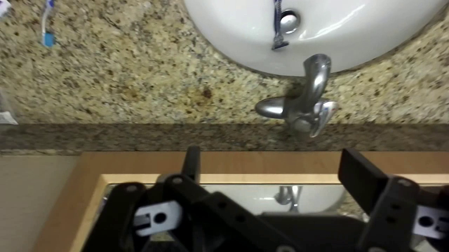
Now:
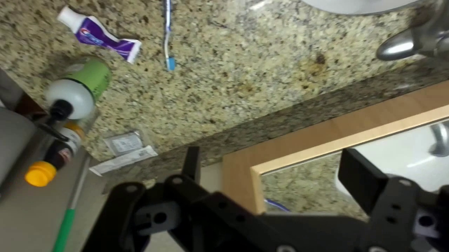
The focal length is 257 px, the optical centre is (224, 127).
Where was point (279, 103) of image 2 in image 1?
[161, 118]
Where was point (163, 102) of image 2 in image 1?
[33, 74]
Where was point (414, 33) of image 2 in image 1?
[286, 103]
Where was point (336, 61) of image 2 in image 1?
[221, 100]
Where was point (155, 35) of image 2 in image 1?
[34, 3]
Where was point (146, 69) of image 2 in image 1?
[16, 33]
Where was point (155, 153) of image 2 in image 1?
[15, 122]
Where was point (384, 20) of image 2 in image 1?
[267, 82]
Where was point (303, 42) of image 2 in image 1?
[194, 73]
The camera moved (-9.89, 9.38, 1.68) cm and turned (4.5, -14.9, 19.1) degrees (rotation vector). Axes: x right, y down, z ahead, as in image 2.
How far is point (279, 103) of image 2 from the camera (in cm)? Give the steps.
Match in image 1: (161, 118)
Lens distortion: small
Corrected for the turn = (161, 118) rotated by (-4.5, 14.9, -19.1) degrees = (232, 148)
Disparity in x = 232 - 279 = -47 px
Pixels from centre = 232 - 224 = 8 px
Depth = (focal length * move right - pixels from centre * move ahead) / disparity = (257 * (-9.89) - 8 * 1.68) / (-47) = (-2541.73 - 13.44) / (-47) = -2555.17 / (-47) = 54.4 cm
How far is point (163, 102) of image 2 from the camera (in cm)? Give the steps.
Match in image 1: (33, 74)
Lens distortion: small
Corrected for the turn = (33, 74) rotated by (-4.5, 14.9, -19.1) degrees = (119, 146)
Disparity in x = 119 - 163 = -44 px
Pixels from centre = 119 - 224 = -105 px
Depth = (focal length * move right - pixels from centre * move ahead) / disparity = (257 * (-9.89) - (-105) * 1.68) / (-44) = (-2541.73 - (-176.4)) / (-44) = -2365.33 / (-44) = 53.8 cm
